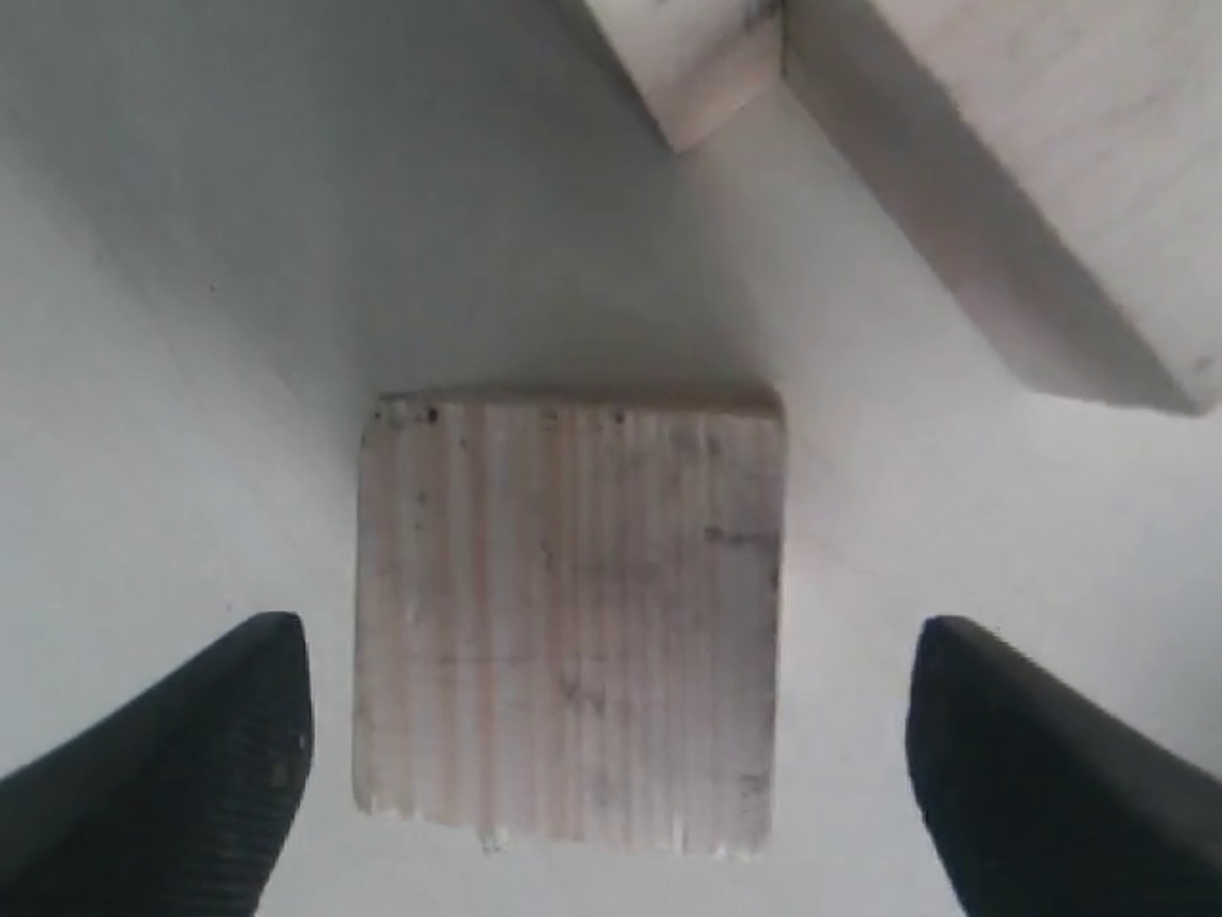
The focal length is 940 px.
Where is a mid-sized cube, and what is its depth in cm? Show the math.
Pixel: (569, 621)
Opposite edges: (356, 607), (778, 621)
Size in the image = √((778 - 356)² + (621 - 607)²) = 422 px
True size ≈ 4.8 cm
Depth = focal length × true size / size in the image = 940 × 4.8 / 422 = 10.7 cm
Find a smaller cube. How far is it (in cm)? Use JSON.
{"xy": [690, 58], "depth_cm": 10.7}
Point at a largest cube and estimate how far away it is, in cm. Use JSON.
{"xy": [1032, 170], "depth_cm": 8.3}
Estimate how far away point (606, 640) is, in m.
0.105
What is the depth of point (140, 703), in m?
0.092
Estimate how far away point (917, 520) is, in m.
0.146
